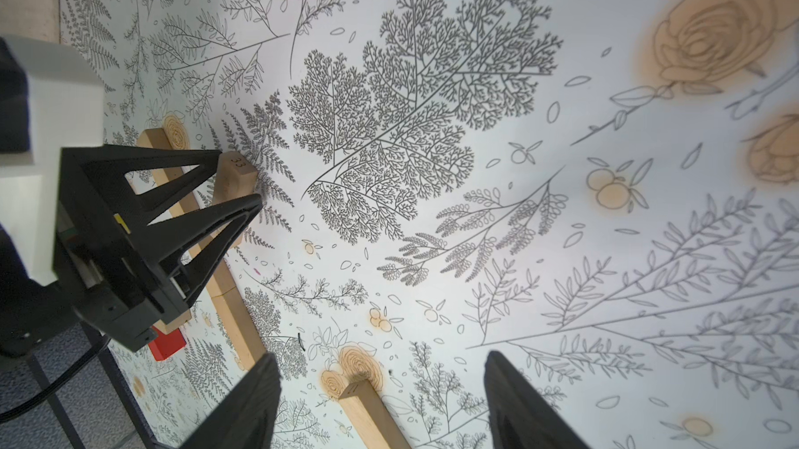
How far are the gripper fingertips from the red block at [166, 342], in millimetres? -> roughly 405 millimetres
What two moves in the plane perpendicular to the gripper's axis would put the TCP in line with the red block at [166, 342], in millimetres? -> left 269 millimetres, down 232 millimetres
